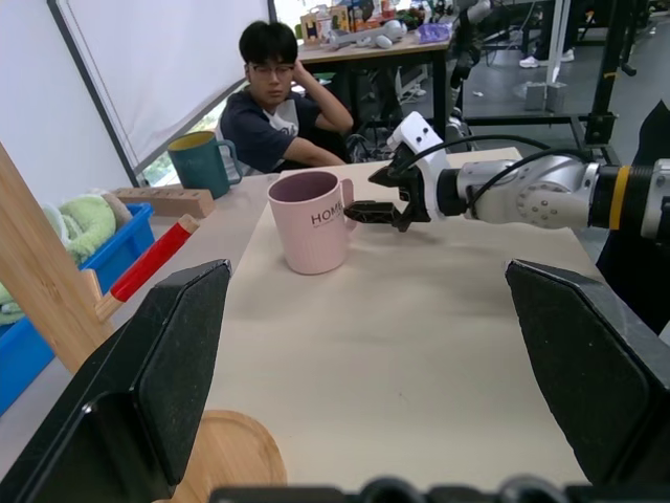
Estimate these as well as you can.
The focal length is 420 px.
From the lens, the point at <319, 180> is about 0.480 metres away.
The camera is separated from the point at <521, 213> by 0.382 metres.
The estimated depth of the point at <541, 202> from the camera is 0.364 metres.
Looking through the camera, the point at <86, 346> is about 0.189 metres away.
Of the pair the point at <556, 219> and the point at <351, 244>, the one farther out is the point at <351, 244>.
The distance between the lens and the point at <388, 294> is 0.422 metres.
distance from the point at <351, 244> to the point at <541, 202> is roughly 0.222 metres
